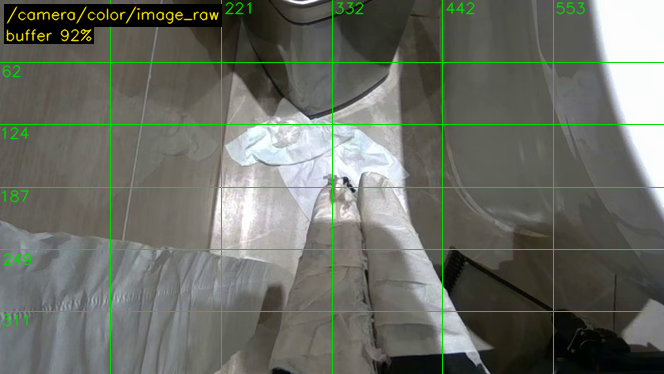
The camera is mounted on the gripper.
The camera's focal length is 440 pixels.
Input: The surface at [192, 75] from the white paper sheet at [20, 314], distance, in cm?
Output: 45.0 cm
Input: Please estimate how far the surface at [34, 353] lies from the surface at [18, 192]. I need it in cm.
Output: 16.4 cm
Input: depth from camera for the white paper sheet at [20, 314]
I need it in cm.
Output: 11.8 cm
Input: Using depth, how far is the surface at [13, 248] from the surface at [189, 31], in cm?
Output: 45.1 cm
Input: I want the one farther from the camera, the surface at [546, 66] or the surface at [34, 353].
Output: the surface at [546, 66]
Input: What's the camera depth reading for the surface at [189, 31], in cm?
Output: 51.1 cm
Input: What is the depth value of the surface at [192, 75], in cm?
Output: 52.7 cm
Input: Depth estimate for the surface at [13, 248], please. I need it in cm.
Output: 11.2 cm
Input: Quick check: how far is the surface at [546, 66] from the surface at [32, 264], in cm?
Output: 35.1 cm
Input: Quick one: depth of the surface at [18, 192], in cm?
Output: 25.0 cm
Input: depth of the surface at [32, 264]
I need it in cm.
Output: 12.1 cm
